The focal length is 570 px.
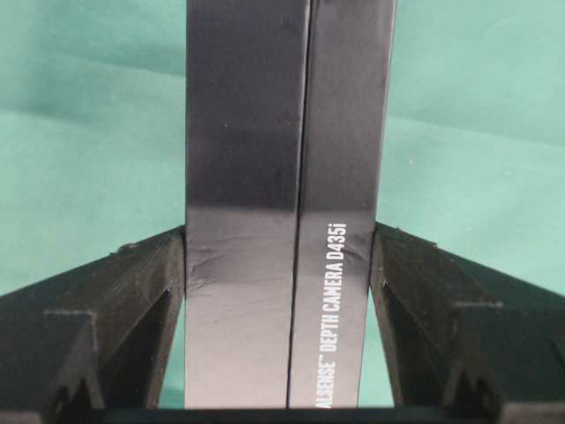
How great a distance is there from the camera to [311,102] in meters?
0.139

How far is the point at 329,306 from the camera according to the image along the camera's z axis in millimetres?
159

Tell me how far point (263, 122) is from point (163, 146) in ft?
0.582

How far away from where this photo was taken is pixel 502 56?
28.1 centimetres

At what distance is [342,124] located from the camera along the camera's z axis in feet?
0.465

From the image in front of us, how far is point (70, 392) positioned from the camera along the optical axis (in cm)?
8.3

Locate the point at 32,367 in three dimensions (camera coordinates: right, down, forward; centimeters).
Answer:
(-3.4, 2.0, 7.9)

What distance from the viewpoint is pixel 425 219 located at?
31.1 cm

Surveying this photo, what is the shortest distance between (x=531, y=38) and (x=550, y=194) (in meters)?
0.081

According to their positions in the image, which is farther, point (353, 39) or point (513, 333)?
point (353, 39)

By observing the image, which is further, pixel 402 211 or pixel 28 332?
pixel 402 211

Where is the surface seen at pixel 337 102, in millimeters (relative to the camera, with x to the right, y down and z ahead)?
(14, -29, 140)

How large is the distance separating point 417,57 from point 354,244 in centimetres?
16.6

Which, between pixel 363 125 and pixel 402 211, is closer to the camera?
pixel 363 125

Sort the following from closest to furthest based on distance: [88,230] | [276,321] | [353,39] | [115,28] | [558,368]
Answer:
[558,368] → [353,39] → [276,321] → [115,28] → [88,230]

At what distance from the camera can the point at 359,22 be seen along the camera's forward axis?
0.436 ft

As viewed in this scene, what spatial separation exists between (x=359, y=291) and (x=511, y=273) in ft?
0.630

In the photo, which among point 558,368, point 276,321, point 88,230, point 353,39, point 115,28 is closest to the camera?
point 558,368

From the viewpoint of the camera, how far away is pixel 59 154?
30.9 cm

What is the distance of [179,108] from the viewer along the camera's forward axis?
301mm

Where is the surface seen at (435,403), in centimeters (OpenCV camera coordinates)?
(3.1, 3.6, 11.2)

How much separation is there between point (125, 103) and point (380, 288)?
0.207 m

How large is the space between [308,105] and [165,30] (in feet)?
0.576
